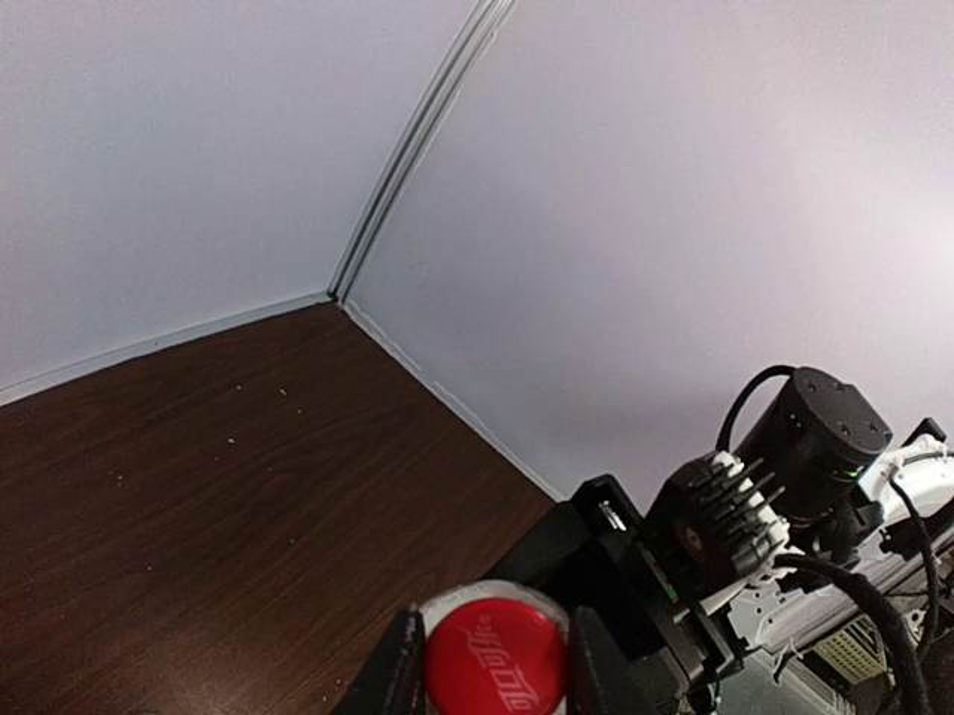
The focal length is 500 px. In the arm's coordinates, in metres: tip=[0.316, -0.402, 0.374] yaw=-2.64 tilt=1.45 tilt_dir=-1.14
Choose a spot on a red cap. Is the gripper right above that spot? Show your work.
Red cap: pixel (495, 656)
Where the gripper would land: (495, 632)
Error right in the image ≈ -0.002 m
Error up in the image ≈ -0.007 m
Image right, in the arm's axes = (cos(yaw), sin(yaw)) = (cos(-2.64), sin(-2.64)) = (-0.877, -0.481)
Image up, in the arm's axes = (-sin(yaw), cos(yaw)) = (0.481, -0.877)
Move = error right × image right + error up × image up = -0.002 × (-0.877, -0.481) + (-0.007) × (0.481, -0.877) = (-0.002, 0.007) m
New position = tip + move = (0.316, -0.402) + (-0.002, 0.007) = (0.314, -0.395) m
Length of the move = √((-0.002)² + 0.007²) = 0.007 m
Lined up (within 0.02 m)? 0.007 < 0.02, so yes
